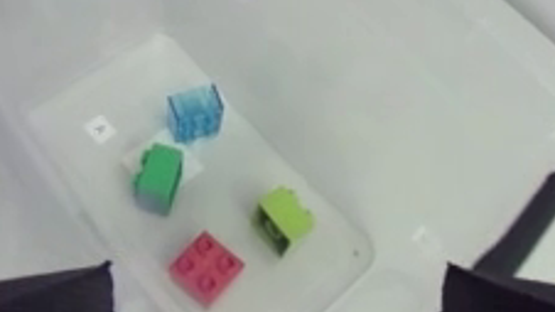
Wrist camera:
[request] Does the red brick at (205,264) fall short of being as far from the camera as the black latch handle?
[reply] no
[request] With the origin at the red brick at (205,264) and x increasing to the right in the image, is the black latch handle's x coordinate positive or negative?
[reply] positive
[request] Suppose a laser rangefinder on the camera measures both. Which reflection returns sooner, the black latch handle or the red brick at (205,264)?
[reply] the black latch handle
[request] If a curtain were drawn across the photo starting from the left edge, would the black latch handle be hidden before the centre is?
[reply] no
